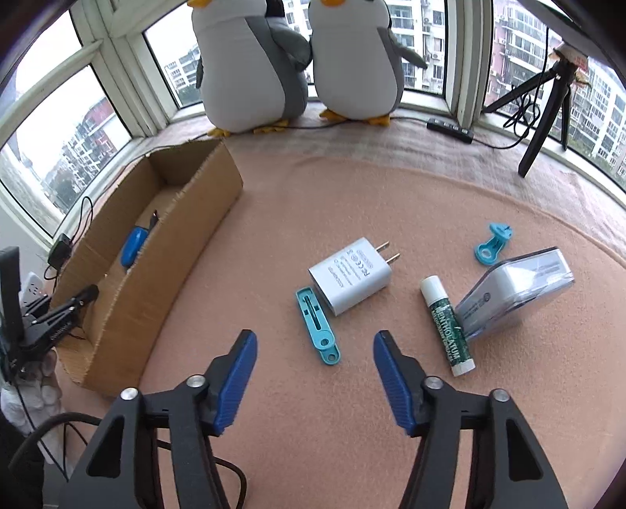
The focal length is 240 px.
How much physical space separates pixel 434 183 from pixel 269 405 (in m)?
0.250

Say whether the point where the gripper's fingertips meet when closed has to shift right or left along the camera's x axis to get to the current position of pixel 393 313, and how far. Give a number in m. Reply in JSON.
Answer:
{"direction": "right", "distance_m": 0.055}

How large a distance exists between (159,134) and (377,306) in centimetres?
68.5

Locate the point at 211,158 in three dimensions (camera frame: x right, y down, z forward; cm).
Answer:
(-9.3, -10.2, 18.6)

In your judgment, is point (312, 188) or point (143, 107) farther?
point (143, 107)

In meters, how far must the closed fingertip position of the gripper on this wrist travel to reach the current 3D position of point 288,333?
0.044

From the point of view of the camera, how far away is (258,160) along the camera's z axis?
284 millimetres

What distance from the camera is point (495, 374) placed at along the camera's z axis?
0.124 metres

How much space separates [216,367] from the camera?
81mm

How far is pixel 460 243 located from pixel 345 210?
0.108 metres

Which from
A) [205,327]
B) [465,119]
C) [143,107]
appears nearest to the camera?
[205,327]

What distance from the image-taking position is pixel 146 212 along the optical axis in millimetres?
271

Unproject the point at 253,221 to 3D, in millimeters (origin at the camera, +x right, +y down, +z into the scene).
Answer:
(-59, -49, 227)

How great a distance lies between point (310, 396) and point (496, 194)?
267mm

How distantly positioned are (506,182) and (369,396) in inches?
11.06

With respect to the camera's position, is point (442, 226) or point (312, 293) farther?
point (442, 226)

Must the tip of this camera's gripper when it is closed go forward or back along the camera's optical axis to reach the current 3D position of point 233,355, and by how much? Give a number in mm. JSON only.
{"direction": "back", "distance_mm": 40}

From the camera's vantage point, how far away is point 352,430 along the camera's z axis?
128 mm

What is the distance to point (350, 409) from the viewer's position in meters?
0.136

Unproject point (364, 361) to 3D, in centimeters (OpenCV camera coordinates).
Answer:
(3.3, 5.9, 15.0)

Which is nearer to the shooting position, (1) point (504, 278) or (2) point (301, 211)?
(1) point (504, 278)

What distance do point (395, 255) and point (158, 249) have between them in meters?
0.187

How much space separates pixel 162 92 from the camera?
0.405 m

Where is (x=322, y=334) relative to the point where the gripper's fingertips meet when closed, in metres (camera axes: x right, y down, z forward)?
(0.003, 0.000, 0.009)

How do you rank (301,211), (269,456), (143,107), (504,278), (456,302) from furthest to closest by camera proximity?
1. (143,107)
2. (301,211)
3. (456,302)
4. (269,456)
5. (504,278)

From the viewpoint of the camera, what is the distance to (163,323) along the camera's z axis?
18.8 cm

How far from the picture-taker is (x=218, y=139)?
20.3 centimetres
